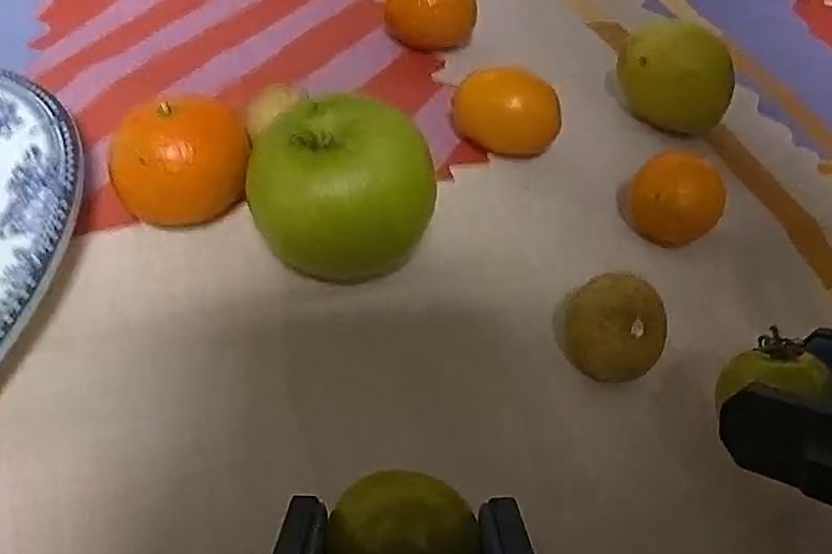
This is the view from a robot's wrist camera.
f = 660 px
Pulling the yellow-green fruit at (675, 68) to centre it in the picture: is the trailing edge its right or left side?
[a] left
[b] right
Answer: b
Is the sign of range_to(the green apple at (341, 174)) minus range_to(the yellow-green fruit at (675, 68)) positive or negative?
[a] negative
[b] positive
Answer: a
Reading the image from its left edge, does the yellow-green fruit at (675, 68) come later than the green apple at (341, 174)?
[a] no
[b] yes
Answer: b
If y counts upward from the bottom of the image, does min(y of the yellow-green fruit at (675, 68), y of the green apple at (341, 174)) equal the y of the yellow-green fruit at (675, 68)?
[a] no
[b] yes
Answer: a
